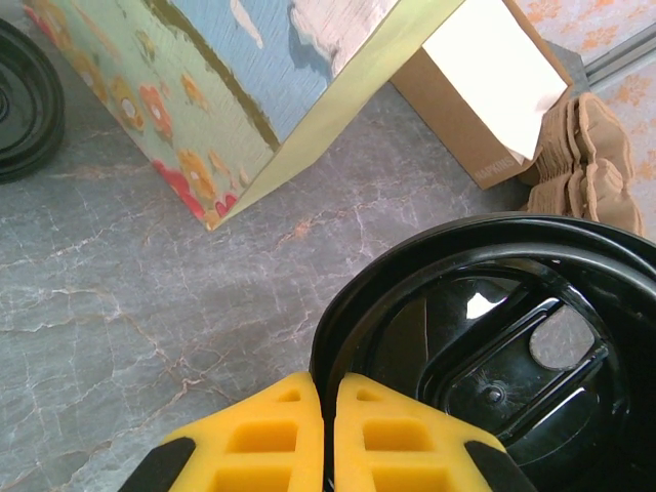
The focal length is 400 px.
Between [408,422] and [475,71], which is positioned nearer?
[408,422]

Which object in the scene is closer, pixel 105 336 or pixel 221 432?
pixel 221 432

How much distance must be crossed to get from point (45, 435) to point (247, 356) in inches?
5.09

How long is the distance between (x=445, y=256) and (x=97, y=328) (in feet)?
0.835

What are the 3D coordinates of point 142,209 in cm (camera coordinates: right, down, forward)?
(-13.1, -2.7, 29.3)

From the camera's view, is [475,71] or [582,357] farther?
[475,71]

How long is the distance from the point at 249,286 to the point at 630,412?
255 mm

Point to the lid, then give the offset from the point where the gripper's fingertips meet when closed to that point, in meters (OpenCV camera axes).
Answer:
[492, 339], offset (0.042, -0.011, 0.009)

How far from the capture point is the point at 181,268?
296mm

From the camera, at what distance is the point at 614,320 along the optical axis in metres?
0.091

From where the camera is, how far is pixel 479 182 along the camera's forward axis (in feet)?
1.545

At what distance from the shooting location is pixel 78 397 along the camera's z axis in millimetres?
248

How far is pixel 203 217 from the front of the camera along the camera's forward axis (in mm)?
302

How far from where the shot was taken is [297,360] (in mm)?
319

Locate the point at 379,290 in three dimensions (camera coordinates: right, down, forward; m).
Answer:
(0.012, 0.009, 0.083)

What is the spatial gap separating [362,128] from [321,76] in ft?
0.900

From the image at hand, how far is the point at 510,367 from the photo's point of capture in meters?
0.103

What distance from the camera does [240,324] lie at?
305 mm
